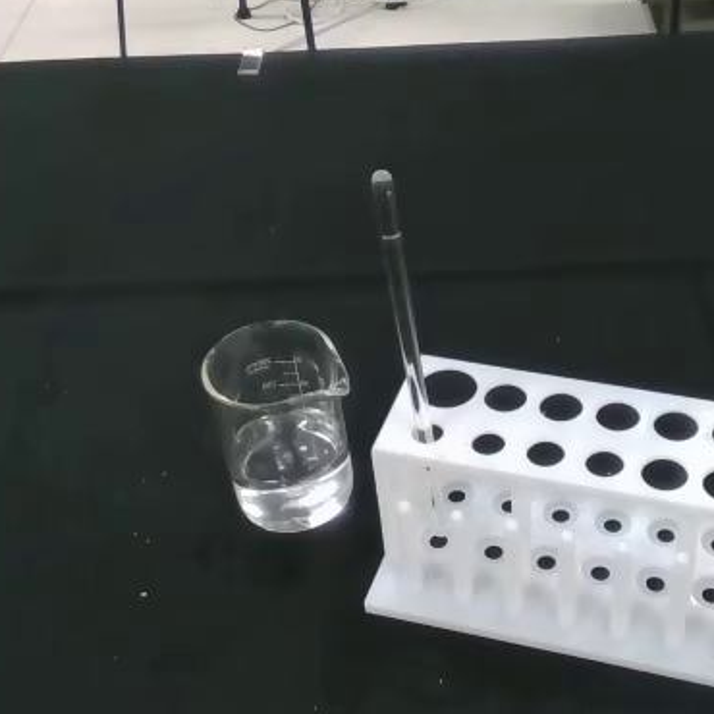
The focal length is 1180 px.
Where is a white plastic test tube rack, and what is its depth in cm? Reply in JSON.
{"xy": [657, 533], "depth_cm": 55.0}
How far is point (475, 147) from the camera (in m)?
0.927
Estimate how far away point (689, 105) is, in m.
0.968
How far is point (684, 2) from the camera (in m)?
2.548
